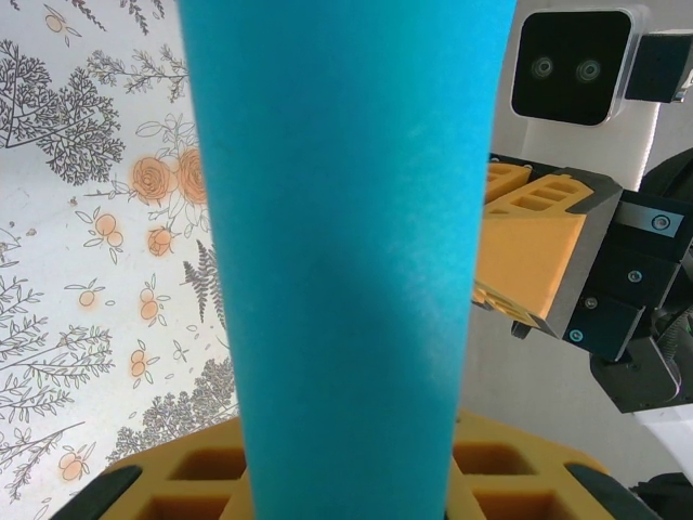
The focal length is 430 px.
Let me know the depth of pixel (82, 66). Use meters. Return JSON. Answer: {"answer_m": 0.223}
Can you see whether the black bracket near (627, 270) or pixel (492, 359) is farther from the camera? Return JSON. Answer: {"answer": "pixel (492, 359)"}
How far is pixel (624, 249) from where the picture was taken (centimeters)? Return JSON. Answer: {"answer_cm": 16.5}
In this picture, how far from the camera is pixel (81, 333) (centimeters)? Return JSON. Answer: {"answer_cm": 23.1}
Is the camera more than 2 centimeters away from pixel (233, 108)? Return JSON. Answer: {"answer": true}
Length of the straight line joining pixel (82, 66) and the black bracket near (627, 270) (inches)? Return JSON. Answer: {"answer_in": 10.9}
